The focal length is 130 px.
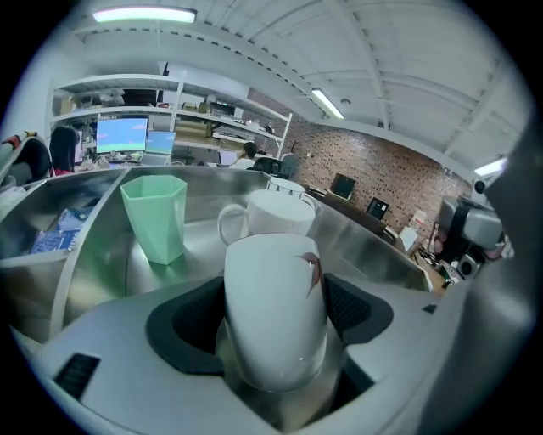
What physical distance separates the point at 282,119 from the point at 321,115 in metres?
2.162

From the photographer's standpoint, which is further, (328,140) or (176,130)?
(328,140)

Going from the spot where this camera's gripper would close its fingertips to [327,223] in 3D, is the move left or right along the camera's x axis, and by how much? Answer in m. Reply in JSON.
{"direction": "right", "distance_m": 0.105}

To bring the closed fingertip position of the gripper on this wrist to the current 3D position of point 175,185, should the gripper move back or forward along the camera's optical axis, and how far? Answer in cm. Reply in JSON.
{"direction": "forward", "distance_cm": 2.4}

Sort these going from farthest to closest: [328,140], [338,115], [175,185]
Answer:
[328,140] > [338,115] > [175,185]

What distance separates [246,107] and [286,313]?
9.074 ft

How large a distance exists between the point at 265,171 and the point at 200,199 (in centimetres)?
101.7

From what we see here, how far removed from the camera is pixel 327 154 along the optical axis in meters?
3.533

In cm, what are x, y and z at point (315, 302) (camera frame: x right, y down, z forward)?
(2.6, 5.3, 6.7)

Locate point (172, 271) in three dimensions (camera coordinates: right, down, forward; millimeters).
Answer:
(-115, 65, 119)

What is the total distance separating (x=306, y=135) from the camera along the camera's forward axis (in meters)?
3.941

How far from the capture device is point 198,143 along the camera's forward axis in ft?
4.994

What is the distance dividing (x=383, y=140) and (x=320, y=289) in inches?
157.94

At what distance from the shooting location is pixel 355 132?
2792 millimetres

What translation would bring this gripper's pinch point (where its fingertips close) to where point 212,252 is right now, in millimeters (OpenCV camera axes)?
(-92, -1, 55)

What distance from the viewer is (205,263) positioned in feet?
0.479

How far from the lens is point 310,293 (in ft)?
0.220

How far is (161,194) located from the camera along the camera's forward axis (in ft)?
0.430

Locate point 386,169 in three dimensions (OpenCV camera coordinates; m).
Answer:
(2.770, -1.110, 2.423)

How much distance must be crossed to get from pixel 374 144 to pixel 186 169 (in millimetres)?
3961

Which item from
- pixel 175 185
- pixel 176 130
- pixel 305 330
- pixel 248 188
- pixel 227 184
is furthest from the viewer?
pixel 176 130

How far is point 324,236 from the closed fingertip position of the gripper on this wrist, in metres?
0.183

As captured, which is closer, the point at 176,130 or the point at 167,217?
the point at 167,217

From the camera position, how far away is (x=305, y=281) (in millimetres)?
68

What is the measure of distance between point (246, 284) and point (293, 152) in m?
5.060

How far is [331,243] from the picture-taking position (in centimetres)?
25.3
